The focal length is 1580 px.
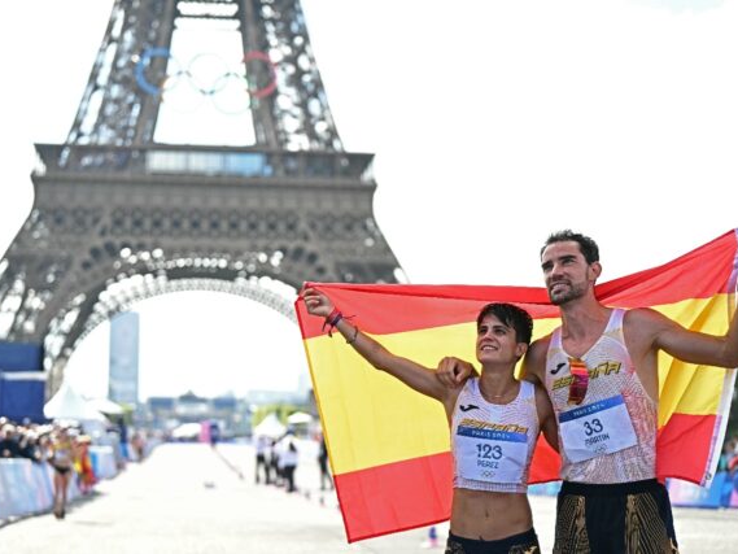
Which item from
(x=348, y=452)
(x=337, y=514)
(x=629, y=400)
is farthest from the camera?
(x=337, y=514)

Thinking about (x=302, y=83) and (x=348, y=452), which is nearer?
(x=348, y=452)

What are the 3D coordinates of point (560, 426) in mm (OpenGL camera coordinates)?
(725, -563, -5961)

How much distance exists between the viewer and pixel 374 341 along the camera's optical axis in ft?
22.0

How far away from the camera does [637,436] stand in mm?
5857

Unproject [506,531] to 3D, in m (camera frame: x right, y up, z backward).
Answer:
(0.52, -0.96, -5.98)

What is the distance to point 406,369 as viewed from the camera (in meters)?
6.50

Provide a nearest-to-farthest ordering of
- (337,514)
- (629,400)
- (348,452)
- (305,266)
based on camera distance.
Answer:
(629,400) < (348,452) < (337,514) < (305,266)

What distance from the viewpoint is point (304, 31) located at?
61.6m

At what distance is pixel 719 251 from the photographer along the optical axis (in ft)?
21.9

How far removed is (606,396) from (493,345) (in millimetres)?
495

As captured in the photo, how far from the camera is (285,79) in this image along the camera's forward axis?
61577 mm

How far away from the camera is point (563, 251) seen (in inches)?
238

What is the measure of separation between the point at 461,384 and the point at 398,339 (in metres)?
1.01

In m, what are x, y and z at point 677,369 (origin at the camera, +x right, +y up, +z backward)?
(1.29, -0.39, -6.62)

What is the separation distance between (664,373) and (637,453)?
911mm

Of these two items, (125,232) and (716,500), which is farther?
(125,232)

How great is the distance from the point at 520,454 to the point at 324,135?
55.4 meters

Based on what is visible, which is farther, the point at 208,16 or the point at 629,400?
the point at 208,16

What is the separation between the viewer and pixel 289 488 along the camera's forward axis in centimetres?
3324

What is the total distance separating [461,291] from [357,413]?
73cm

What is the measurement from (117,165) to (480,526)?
55677 mm

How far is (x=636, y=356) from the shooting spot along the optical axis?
234 inches
